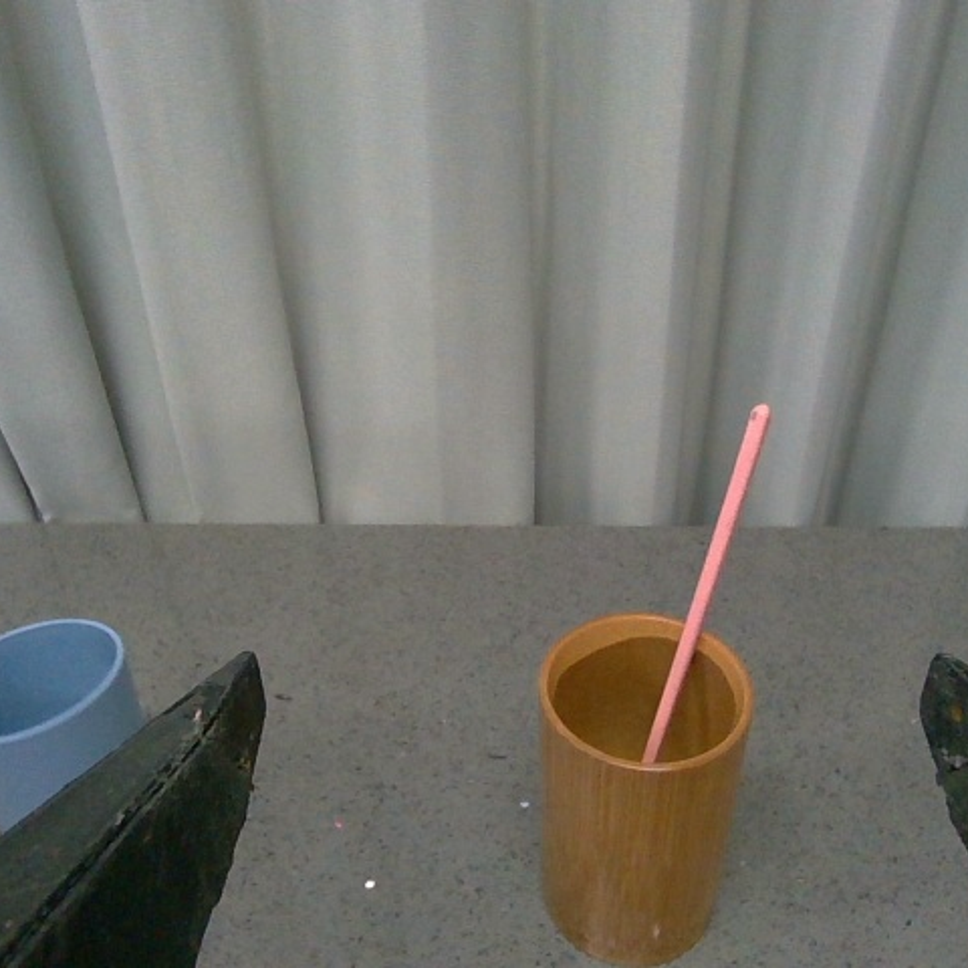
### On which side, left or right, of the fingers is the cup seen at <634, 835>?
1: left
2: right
2

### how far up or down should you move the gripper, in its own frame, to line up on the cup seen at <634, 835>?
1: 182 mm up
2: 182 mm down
2

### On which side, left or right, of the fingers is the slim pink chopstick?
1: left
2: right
2

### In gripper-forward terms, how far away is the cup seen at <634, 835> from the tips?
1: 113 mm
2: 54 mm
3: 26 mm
1

